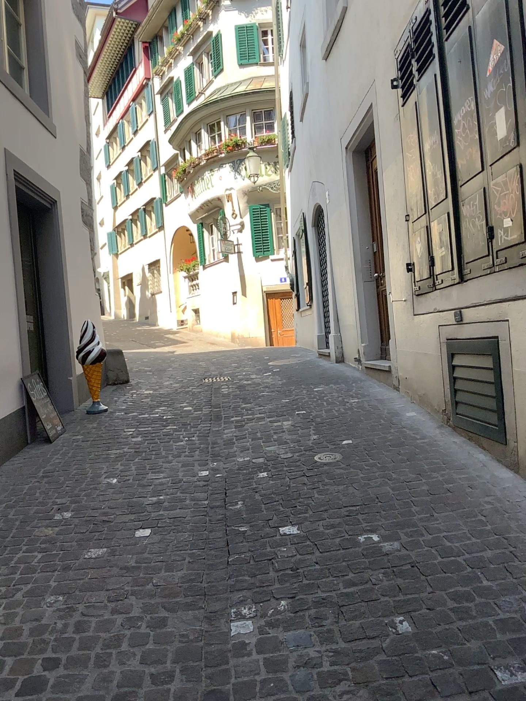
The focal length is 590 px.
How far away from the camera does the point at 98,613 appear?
2336 mm

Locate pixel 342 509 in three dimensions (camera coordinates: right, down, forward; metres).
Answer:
(0.42, 0.86, 3.12)

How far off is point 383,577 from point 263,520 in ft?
2.78

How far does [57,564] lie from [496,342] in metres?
2.62

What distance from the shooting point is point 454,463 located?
3.60m

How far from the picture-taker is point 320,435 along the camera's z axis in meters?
4.51

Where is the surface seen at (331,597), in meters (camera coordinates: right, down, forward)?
(0.27, 0.99, 2.32)

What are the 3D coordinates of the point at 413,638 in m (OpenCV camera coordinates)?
(0.52, 1.00, 2.02)

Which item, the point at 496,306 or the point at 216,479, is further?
the point at 216,479

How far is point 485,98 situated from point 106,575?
10.3ft

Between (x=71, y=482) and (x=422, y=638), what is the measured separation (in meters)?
2.59

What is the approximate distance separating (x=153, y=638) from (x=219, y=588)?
0.38m

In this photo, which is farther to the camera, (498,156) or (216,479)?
(216,479)

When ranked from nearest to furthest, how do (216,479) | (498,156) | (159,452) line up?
(498,156) < (216,479) < (159,452)

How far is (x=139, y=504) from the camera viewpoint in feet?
11.3

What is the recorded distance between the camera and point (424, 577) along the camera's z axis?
237 cm

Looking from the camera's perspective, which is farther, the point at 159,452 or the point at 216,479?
the point at 159,452

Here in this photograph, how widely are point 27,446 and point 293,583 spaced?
9.84 ft

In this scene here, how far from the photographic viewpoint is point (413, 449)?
155 inches

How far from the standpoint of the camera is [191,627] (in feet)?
7.27

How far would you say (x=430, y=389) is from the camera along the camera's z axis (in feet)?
15.5

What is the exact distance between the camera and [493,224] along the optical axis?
331cm

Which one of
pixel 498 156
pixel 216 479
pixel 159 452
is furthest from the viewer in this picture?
pixel 159 452
